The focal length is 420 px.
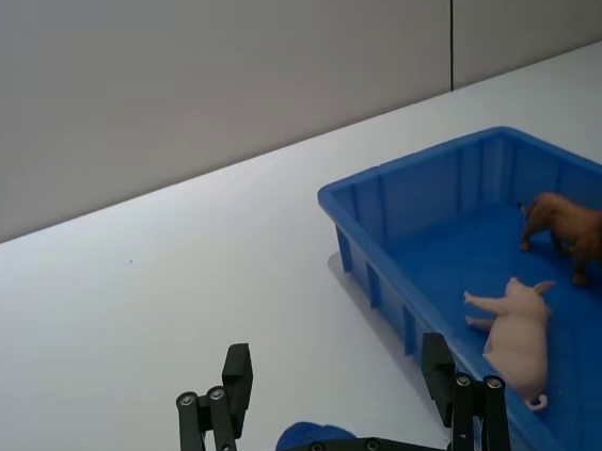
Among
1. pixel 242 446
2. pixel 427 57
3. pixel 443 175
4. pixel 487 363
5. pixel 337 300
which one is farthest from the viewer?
pixel 427 57

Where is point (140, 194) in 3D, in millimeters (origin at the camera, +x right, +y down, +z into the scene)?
(-199, -39, 527)

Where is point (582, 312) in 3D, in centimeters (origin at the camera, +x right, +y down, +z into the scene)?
(17.8, 5.5, 26.0)

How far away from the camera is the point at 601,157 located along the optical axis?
407 millimetres

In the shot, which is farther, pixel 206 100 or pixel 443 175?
pixel 206 100

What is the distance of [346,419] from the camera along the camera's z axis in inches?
9.41

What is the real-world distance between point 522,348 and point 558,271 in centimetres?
10.5

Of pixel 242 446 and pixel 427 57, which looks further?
pixel 427 57

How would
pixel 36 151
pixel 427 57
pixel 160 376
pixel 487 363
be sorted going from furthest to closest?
pixel 427 57
pixel 36 151
pixel 160 376
pixel 487 363

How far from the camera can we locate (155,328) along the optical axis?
0.32 m

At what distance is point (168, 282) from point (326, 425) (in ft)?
0.66

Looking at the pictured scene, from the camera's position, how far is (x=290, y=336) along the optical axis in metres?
0.29

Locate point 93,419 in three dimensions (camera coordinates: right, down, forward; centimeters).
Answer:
(-12.8, 12.0, 26.6)

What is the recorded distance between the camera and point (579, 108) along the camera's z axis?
1.648 feet

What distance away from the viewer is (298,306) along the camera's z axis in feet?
1.04

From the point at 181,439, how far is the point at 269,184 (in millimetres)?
359

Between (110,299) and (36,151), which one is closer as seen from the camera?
(110,299)

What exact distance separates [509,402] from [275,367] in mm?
153

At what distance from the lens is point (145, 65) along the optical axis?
1.519 feet

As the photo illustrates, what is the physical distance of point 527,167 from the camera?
0.33m

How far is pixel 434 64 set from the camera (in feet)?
1.97

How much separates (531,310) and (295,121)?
1.335ft

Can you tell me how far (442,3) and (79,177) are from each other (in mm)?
516
